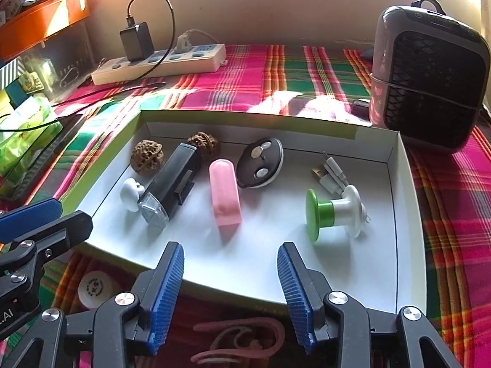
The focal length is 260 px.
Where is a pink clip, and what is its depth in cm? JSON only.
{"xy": [225, 196], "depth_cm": 16.8}
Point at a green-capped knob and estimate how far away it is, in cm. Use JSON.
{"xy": [327, 213], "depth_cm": 14.7}
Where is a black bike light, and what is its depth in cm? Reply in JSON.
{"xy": [169, 186], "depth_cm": 18.0}
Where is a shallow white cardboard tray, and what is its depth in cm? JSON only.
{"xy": [405, 196], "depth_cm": 14.6}
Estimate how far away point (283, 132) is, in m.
0.211
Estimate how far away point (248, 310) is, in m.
0.126
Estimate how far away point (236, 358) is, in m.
0.107
